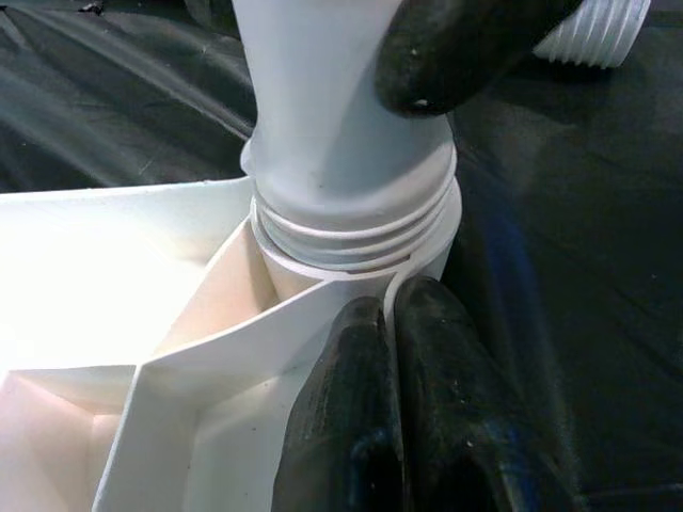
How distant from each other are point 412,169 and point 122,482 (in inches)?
3.77

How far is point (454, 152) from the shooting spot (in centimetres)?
9.2

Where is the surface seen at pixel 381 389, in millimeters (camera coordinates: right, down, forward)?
(5, 20, 63)

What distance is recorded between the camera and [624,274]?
136mm

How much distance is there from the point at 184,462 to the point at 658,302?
0.480ft

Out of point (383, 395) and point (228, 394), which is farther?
point (228, 394)

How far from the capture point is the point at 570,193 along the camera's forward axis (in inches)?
6.43

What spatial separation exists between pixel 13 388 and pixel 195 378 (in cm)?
5.4

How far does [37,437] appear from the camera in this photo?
0.123m

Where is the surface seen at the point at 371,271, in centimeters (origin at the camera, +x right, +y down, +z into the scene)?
(0.6, 0.4, 9.3)

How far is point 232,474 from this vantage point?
0.406ft

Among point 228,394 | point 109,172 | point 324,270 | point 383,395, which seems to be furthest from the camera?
point 109,172

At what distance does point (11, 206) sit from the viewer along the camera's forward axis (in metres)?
0.153

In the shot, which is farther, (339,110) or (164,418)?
(164,418)

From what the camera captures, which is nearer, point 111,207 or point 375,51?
point 375,51

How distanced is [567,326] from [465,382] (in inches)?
3.11

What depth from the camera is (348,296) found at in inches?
3.81

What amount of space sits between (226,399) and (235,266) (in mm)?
42

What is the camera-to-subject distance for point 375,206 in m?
0.084

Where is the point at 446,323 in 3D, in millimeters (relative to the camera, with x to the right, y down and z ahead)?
(17, 12, 73)

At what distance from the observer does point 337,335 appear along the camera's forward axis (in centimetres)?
7.4

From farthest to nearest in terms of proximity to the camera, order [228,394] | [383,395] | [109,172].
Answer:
[109,172] → [228,394] → [383,395]
